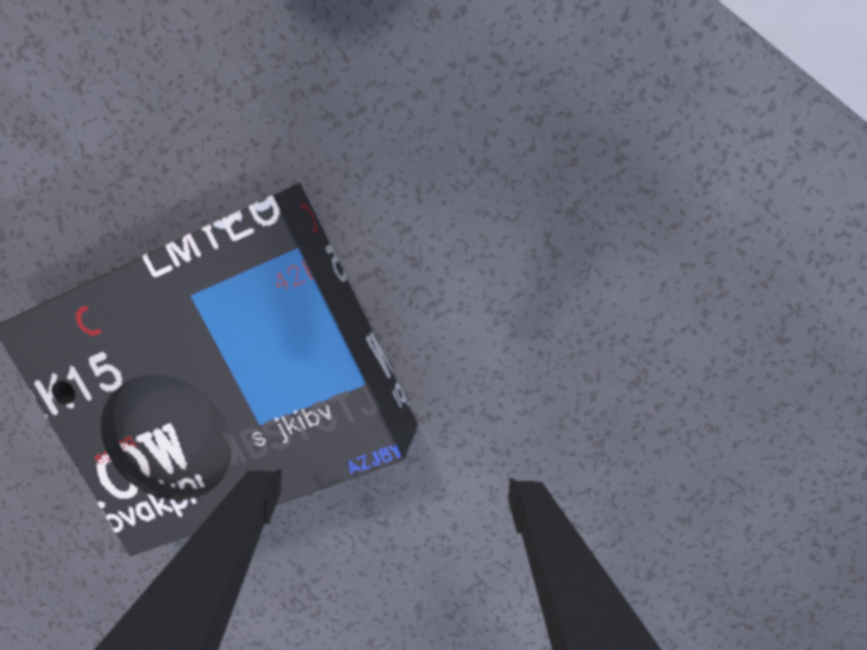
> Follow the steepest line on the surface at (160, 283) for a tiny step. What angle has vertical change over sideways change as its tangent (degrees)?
0°
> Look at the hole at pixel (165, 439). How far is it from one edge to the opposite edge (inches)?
1.4 inches
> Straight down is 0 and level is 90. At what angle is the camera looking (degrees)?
20°
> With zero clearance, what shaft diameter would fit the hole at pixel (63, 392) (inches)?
0.3 inches
